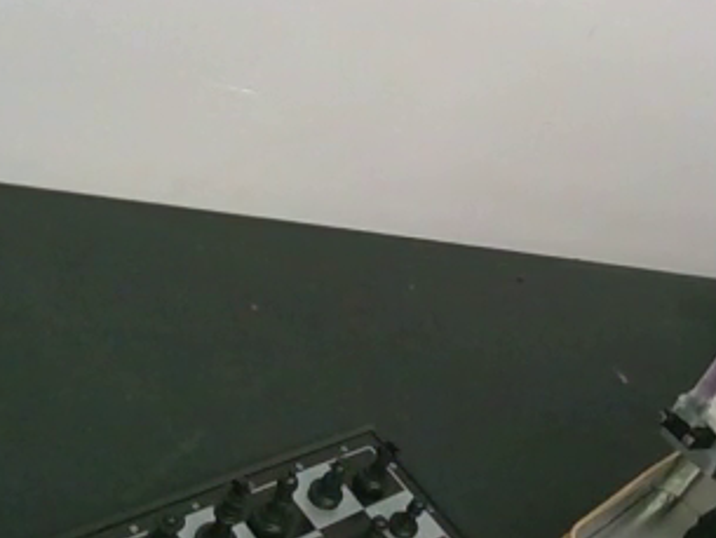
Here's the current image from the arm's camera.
Need to know the nearer one: the surface at (402, 50) or the surface at (674, 520).
the surface at (674, 520)

Need to know the nearer one: the surface at (233, 69) or the surface at (639, 273).
the surface at (233, 69)

Need to know the nearer one: the surface at (99, 111) or the surface at (48, 332).
the surface at (48, 332)

Give the depth of the surface at (362, 226) relative to the camera. Say it as you would aloud.
seventy-four centimetres

I'd like to know the distance between the surface at (402, 50) and the surface at (48, 332). Say it as you would aloud.
thirty-one centimetres

